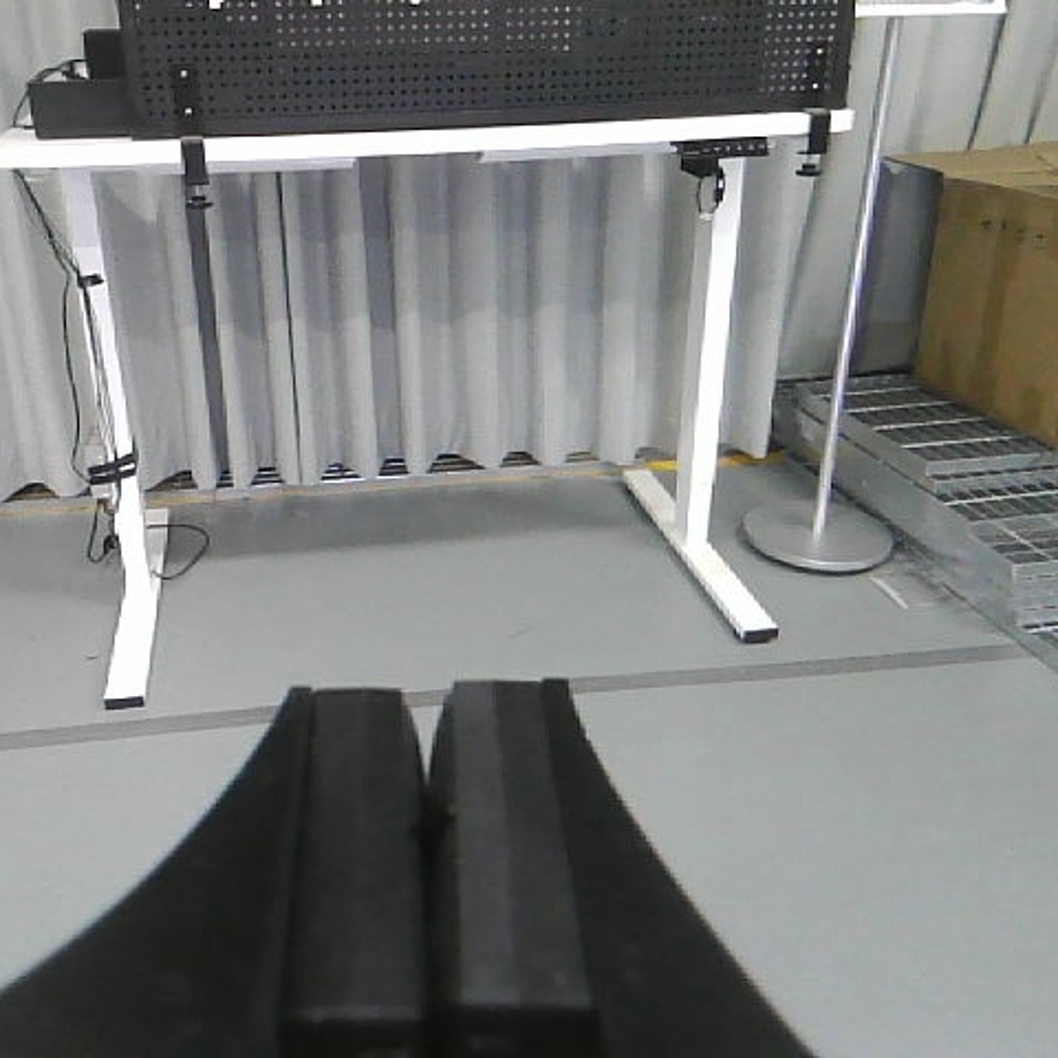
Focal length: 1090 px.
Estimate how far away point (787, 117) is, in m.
1.510
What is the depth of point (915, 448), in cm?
205.8
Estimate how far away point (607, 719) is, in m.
1.628
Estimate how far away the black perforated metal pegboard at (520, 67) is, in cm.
146.7
